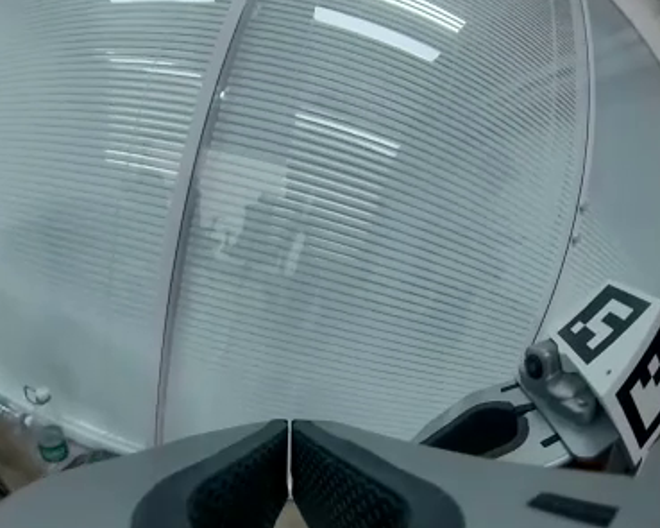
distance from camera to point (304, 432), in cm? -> Around 9.0 cm.
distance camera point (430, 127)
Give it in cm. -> Around 65.0 cm.
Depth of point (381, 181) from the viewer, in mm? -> Around 654 mm.
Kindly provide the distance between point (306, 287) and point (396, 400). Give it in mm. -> They're about 450 mm apart.
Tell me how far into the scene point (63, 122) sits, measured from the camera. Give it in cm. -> It's roughly 47.5 cm from the lens.
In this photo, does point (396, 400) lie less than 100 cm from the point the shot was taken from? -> Yes.
